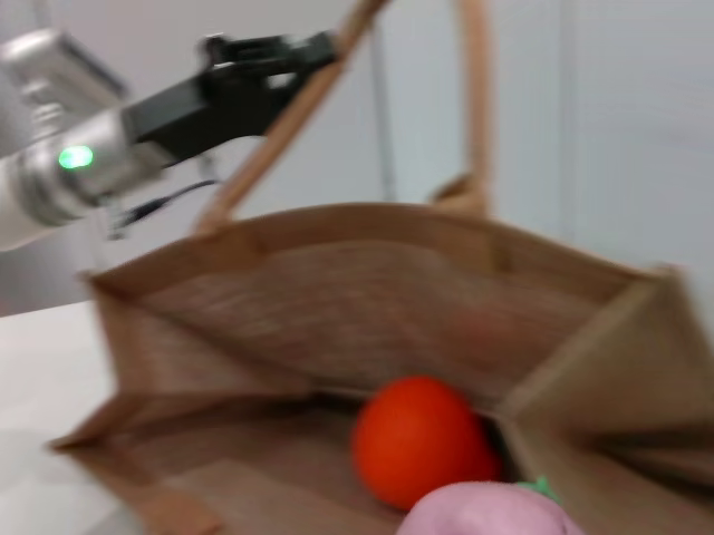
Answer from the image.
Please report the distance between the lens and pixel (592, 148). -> Roughly 552mm from the viewpoint.
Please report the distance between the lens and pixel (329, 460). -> Roughly 472mm from the viewpoint.
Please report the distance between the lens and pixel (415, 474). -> Roughly 392mm from the viewpoint.
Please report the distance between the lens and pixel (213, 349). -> Roughly 491mm from the viewpoint.
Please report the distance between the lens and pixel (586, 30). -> Roughly 527mm from the viewpoint.
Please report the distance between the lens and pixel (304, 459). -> Roughly 475mm from the viewpoint.
